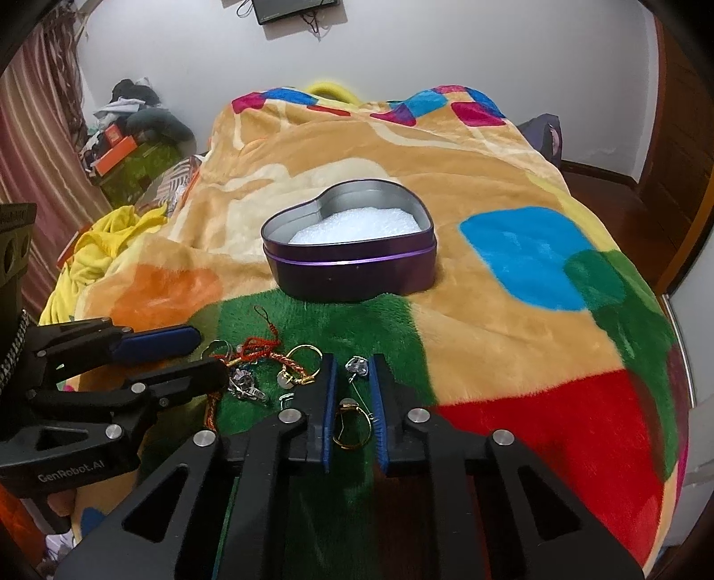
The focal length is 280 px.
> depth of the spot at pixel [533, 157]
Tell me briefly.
From where the picture was taken, the spot at pixel [533, 157] is about 38cm away.
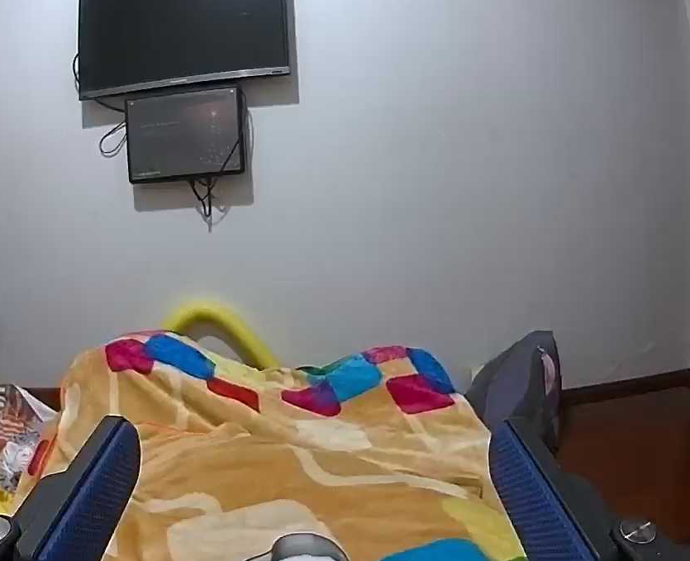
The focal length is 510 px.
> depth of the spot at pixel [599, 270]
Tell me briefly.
From where the picture was taken, the spot at pixel [599, 270] is about 183cm away.
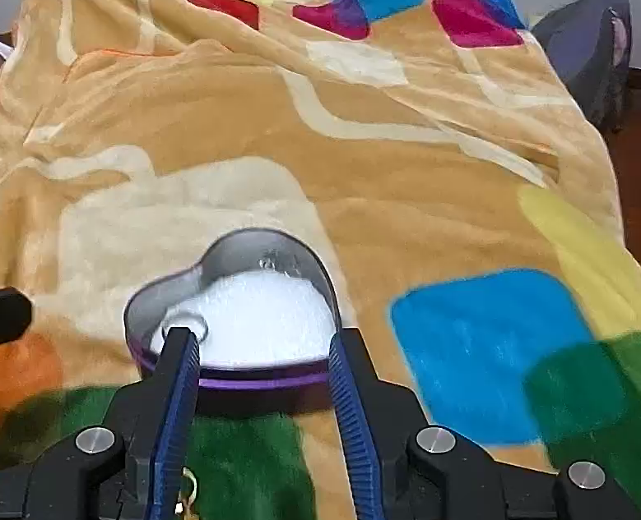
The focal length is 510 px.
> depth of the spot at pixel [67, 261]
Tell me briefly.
From where the picture was taken, the spot at pixel [67, 261] is about 29cm away.
